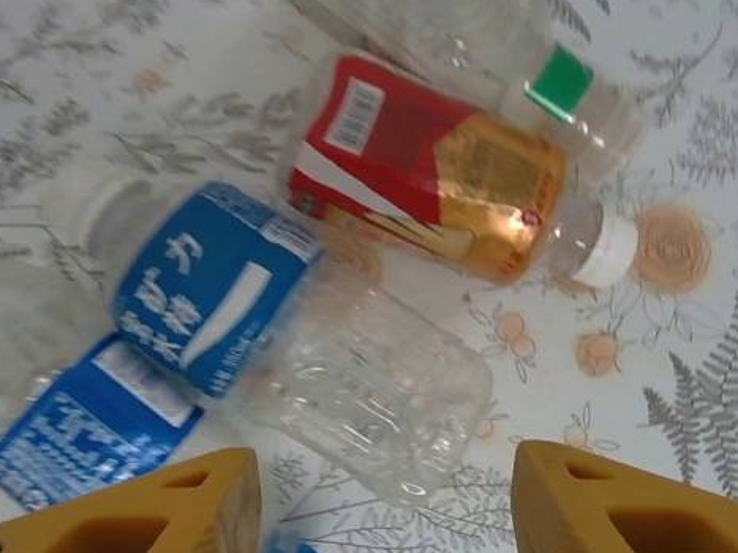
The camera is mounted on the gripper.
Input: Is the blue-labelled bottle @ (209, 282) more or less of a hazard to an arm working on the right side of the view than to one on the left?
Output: Less.
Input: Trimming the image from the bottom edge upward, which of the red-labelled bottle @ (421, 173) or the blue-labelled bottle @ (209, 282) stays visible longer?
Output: The red-labelled bottle.
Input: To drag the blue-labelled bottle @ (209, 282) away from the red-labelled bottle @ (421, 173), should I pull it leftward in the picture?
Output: Yes.
